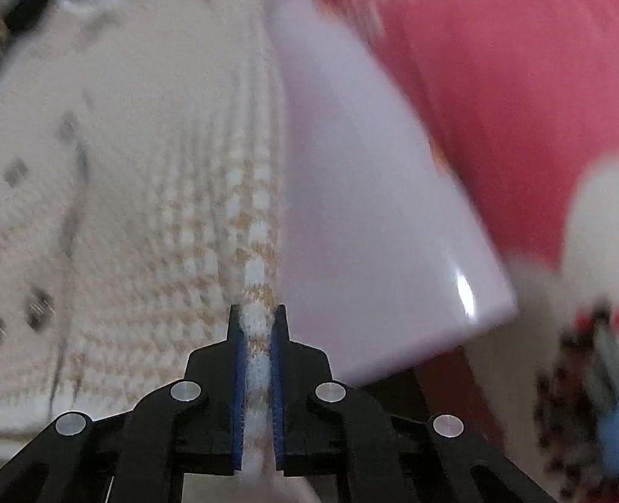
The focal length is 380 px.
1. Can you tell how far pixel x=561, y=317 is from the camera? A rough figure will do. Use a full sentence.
The z-distance from the camera to pixel x=561, y=317 is 14 cm.
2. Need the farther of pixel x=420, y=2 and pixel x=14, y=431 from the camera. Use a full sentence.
Of pixel x=420, y=2 and pixel x=14, y=431, the one farther from the camera is pixel x=420, y=2.
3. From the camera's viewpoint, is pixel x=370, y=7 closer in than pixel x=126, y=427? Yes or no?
No
